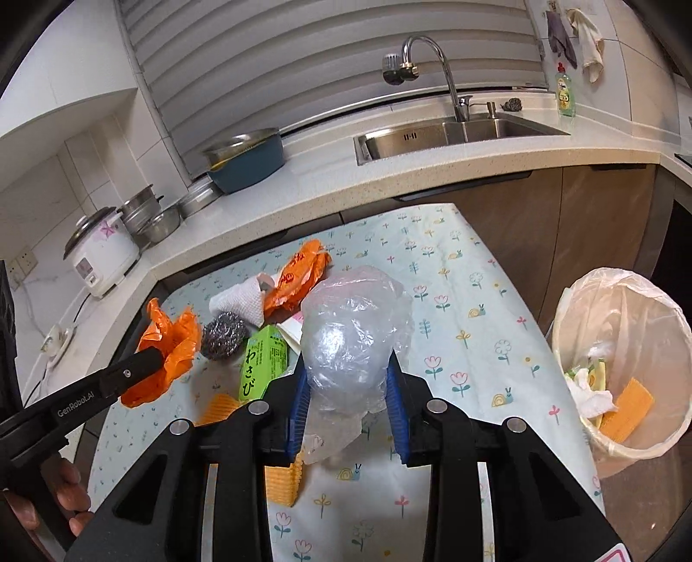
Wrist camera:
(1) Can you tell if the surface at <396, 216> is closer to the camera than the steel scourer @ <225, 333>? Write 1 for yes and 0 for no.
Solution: 0
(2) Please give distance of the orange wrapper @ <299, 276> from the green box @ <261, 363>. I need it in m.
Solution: About 0.128 meters
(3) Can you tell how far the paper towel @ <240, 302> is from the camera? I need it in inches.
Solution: About 12.6 inches
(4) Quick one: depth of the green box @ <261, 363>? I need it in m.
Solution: About 0.257 meters
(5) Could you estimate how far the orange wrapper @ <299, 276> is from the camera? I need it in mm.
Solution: About 342 millimeters
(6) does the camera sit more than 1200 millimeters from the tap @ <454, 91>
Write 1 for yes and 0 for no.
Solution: 0
